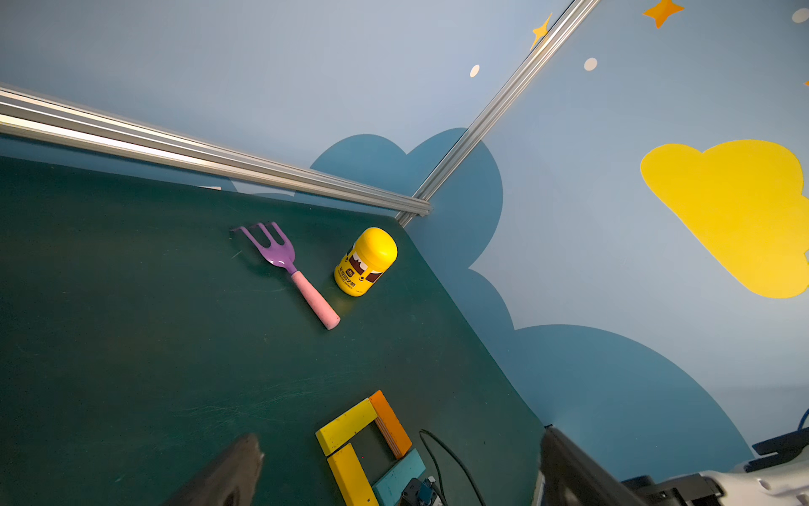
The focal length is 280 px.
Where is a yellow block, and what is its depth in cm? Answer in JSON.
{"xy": [338, 431], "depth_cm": 34.2}
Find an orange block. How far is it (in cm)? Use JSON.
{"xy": [400, 443], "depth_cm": 39.0}
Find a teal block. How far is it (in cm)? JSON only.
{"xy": [408, 469], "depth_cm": 37.8}
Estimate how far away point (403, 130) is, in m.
0.609
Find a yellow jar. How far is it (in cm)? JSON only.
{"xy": [369, 259], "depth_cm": 46.0}
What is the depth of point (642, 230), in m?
0.591
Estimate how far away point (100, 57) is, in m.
0.294
